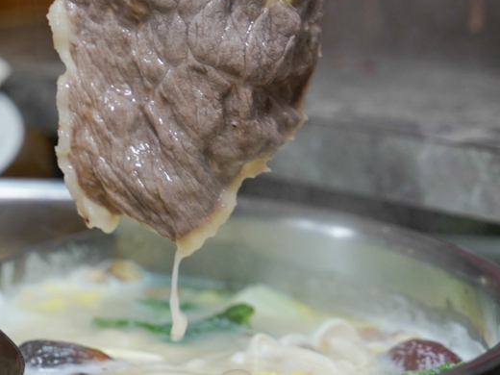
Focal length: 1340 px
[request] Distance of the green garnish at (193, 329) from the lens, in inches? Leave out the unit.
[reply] 17.2
